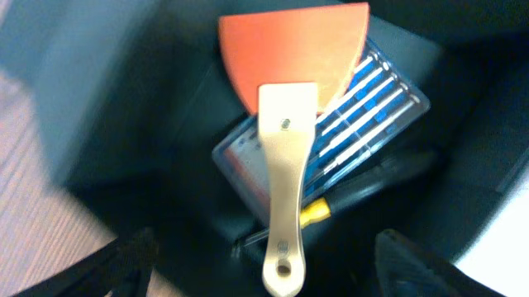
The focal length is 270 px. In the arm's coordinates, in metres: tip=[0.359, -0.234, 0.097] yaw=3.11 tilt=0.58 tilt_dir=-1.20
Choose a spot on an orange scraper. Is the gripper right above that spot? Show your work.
Orange scraper: at (291, 49)
Going straight down, the gripper lands at: (292, 214)
Offset right in the image ≈ -0.002 m
Offset up in the image ≈ 0.103 m
Image right, in the arm's axes = (cos(yaw), sin(yaw)) = (cos(3.11), sin(3.11)) = (-1.000, 0.032)
Image up, in the arm's axes = (-sin(yaw), cos(yaw)) = (-0.032, -1.000)
Move = offset right × image right + offset up × image up = -0.002 × (-1.000, 0.032) + 0.103 × (-0.032, -1.000) = (-0.001, -0.103) m
Goal = tip + move = (0.359, -0.234) + (-0.001, -0.103) = (0.358, -0.337) m
Distance to move = √((-0.001)² + (-0.103)²) = 0.103 m
Lined up (within 0.02 m)? 0.103 ≥ 0.02, so no
